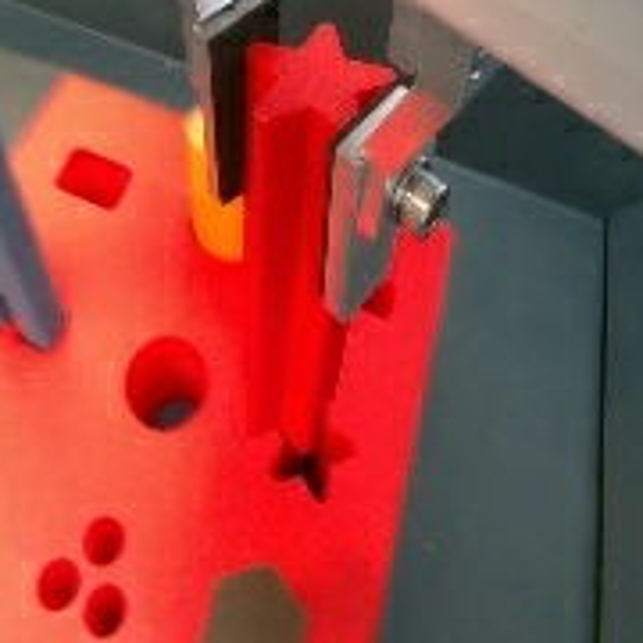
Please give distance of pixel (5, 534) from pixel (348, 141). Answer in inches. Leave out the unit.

7.1

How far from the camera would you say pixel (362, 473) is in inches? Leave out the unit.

9.4

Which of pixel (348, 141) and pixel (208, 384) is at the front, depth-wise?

pixel (348, 141)

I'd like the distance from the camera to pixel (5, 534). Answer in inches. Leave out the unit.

8.1

